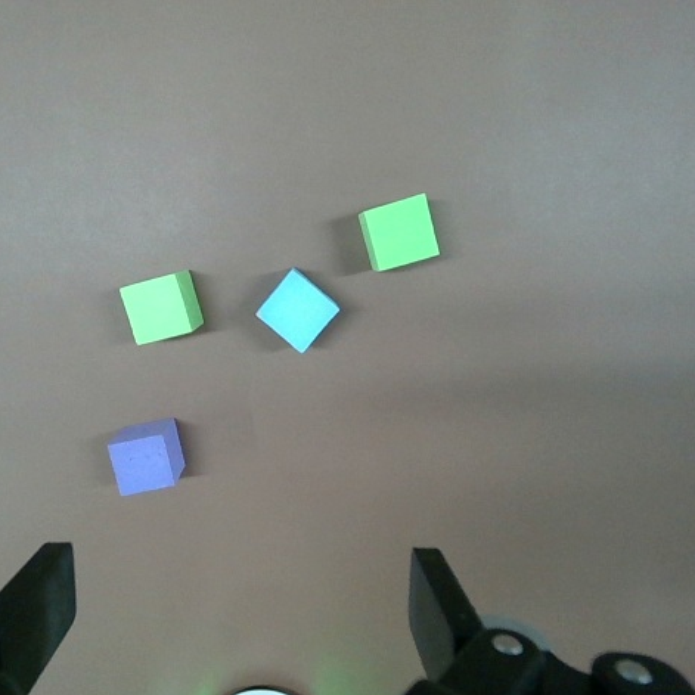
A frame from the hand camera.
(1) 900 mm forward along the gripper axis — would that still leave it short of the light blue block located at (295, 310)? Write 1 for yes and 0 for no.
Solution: 0
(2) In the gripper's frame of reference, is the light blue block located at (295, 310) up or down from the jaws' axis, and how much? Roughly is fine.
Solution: Move 8 cm up.
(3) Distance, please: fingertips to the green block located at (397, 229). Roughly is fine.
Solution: Something like 45 cm.
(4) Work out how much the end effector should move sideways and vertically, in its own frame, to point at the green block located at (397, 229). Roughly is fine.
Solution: Move the gripper 12 cm right and 15 cm up.
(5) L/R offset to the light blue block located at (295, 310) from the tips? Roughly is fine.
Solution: 3 cm right.
